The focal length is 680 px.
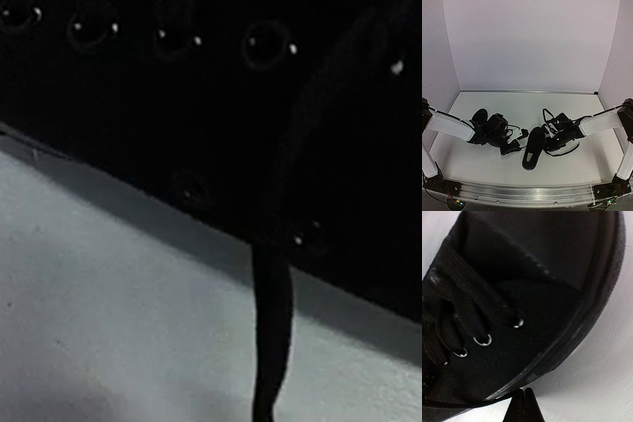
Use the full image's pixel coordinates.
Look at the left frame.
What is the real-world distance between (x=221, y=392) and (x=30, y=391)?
4.4 cm

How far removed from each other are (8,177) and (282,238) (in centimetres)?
8.2

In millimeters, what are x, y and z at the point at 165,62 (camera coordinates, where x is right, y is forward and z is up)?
(-8, 109, 24)

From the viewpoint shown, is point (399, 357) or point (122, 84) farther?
point (399, 357)

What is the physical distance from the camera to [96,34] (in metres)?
0.113

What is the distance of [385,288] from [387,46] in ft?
0.120

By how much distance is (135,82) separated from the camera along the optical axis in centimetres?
11.2

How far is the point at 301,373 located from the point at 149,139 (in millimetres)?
64

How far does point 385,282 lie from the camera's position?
10.0cm

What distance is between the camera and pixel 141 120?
0.368 ft

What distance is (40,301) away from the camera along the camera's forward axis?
0.153 metres

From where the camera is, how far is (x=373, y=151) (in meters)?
0.095

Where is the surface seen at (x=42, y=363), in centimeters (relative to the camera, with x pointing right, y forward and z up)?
(-3.9, 15.1, -3.6)

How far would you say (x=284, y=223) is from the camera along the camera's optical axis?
0.342 ft

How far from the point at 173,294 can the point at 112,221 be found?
22 millimetres

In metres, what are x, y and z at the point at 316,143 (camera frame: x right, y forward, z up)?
(0.016, 0.099, 0.010)

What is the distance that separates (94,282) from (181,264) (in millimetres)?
21

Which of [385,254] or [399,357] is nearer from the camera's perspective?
[385,254]

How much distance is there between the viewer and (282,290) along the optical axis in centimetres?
14.3

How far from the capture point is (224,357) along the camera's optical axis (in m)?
0.147
